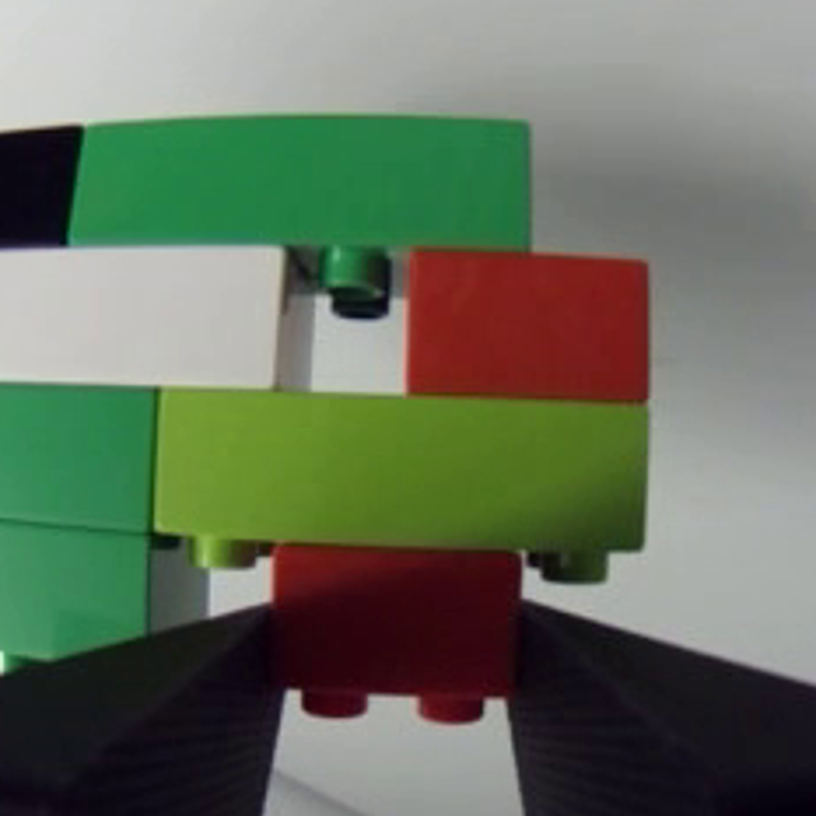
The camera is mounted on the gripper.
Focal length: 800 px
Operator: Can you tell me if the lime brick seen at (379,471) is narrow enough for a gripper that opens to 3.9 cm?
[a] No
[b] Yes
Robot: b
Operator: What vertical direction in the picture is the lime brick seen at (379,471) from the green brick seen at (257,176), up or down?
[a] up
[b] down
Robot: b
